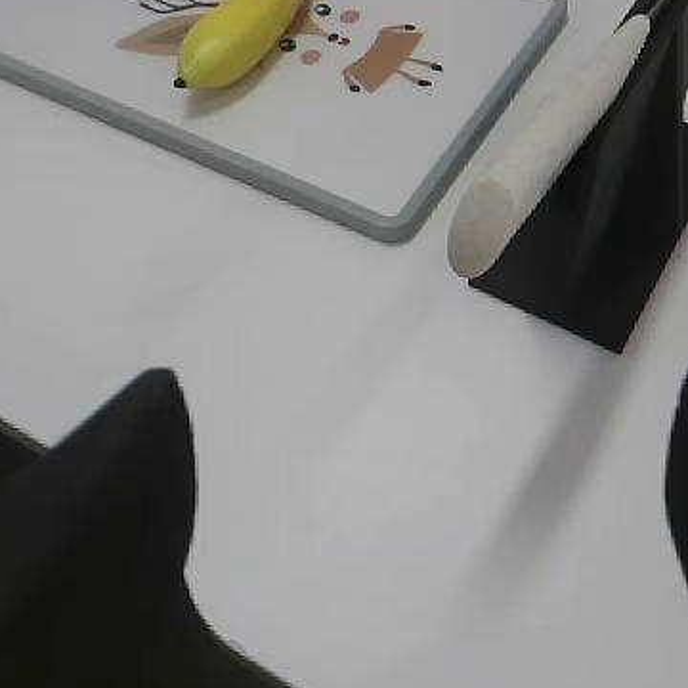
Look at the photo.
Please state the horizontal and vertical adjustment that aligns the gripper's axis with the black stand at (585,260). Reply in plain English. In the tool frame, pointing the fingers straight at the black stand at (585,260) calls for a shift of 71 mm right and 106 mm down.
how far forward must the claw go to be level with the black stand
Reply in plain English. The forward distance from the fingertips along the approach axis to the black stand is 276 mm.
